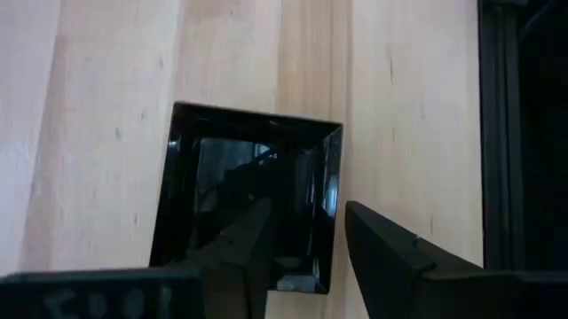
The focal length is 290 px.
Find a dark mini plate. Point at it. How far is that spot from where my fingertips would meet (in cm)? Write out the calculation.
Where the fingertips would meet: pixel (313, 212), depth ≈ 11.0 cm
Dark mini plate: pixel (247, 156), depth ≈ 11.1 cm
Ahead = object depth - fingertip depth = 11.1 - 11.0 = 0.1 cm
Right of the fingertips ≈ -2.5 cm
Down from the fingertips ≈ -2.1 cm
Distance = √(ahead² + right² + down²) = √(0.1² + (-2.5)² + (-2.1)²) = 3.3 cm
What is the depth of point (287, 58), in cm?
12.8
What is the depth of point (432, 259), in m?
0.06
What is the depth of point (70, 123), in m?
0.11
